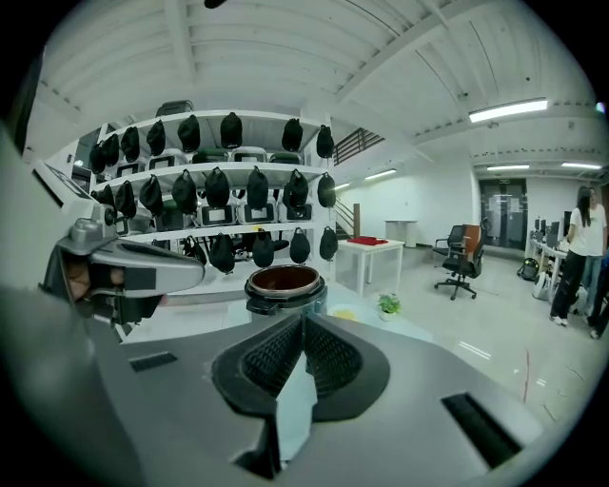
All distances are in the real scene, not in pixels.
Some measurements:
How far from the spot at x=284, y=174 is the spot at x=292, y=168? Roughly 0.4 ft in a straight line.
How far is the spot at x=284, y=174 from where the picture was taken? About 3.5 ft from the camera.
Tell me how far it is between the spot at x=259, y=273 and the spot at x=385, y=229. The distance is about 15.3 ft.
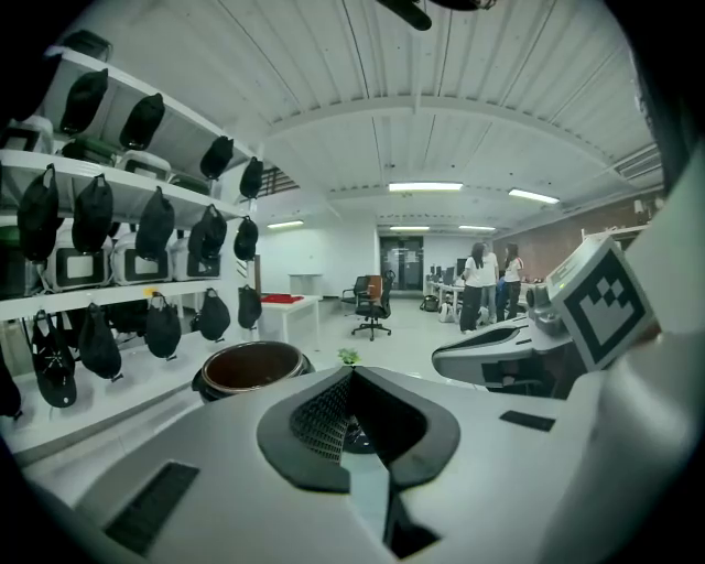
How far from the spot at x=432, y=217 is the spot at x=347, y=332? Roughly 13.4 ft in a straight line.
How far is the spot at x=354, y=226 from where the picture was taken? About 14.8 ft from the camera.
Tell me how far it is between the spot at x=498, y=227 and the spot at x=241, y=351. The distance is about 20.6 ft.
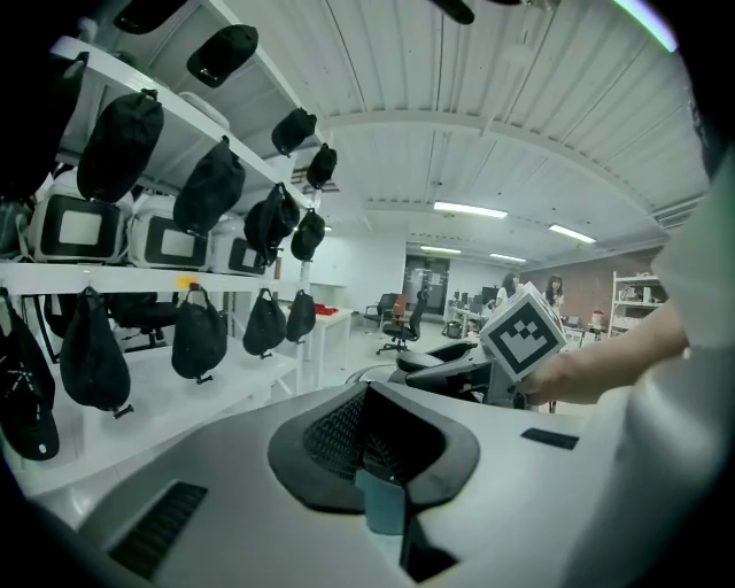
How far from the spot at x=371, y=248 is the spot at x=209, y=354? Roughly 14.7 ft in a straight line.
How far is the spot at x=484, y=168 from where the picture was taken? About 6.0 ft from the camera.
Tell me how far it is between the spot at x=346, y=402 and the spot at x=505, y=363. The distance is about 0.5 ft.
